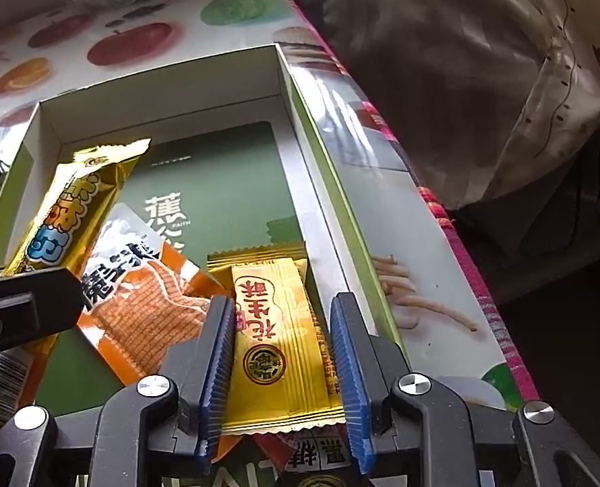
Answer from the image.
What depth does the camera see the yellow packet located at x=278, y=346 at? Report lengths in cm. 11.2 cm
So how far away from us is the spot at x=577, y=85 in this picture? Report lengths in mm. 378 mm
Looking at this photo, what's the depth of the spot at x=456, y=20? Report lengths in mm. 430 mm
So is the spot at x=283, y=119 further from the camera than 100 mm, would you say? yep
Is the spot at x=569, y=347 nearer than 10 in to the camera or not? nope
